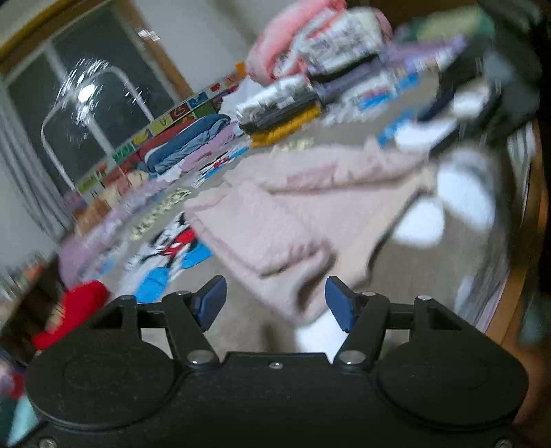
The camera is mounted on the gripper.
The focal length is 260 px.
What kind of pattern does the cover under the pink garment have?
A colourful print with blue and white patches on grey

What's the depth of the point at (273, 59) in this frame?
About 1000 mm.

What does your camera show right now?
It shows a pale pink garment laid out on a printed grey cover, with piles of clothes behind it and dark grippers at the bottom and right.

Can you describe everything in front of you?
A pale pink garment lies spread out on a grey printed cover with blue, white and red patches, with the dark fingers of a gripper in the foreground. Behind it are piles of folded and loose clothes in pink, blue, black, yellow and other colours. Another dark gripper reaches in from the right, and windows or glass panels stand in the background on the left.

